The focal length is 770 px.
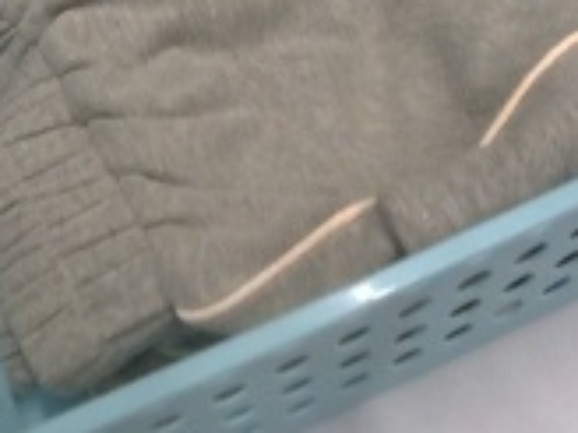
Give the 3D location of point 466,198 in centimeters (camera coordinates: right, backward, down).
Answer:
(3.7, -15.9, -0.4)

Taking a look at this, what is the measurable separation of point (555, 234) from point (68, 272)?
0.117 meters

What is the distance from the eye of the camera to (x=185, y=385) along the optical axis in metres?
0.134

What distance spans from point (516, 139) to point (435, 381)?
0.082 metres

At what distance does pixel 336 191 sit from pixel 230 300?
0.171 ft

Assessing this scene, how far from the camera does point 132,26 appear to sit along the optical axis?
0.243m

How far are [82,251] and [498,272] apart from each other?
10.3 cm

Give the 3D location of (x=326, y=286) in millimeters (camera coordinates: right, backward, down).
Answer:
(8, -172, 16)

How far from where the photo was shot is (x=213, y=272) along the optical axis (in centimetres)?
17.4

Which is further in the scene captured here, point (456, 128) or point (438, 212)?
point (456, 128)

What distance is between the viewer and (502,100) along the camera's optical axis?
198 millimetres

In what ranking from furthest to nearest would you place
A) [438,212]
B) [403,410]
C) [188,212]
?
[403,410], [188,212], [438,212]

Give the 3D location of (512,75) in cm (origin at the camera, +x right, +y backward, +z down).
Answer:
(5.8, -20.0, -3.7)

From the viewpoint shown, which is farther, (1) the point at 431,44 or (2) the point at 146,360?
(1) the point at 431,44

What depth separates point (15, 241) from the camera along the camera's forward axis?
0.204 metres

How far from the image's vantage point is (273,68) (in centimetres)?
23.6

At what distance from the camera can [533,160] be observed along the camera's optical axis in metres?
0.160

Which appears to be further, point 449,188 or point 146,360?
point 146,360

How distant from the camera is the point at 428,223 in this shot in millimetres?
159

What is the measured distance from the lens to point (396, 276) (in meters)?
0.143

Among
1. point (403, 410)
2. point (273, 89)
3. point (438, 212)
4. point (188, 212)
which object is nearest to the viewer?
point (438, 212)

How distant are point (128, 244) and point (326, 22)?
119 millimetres

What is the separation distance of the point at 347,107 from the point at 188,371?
118mm
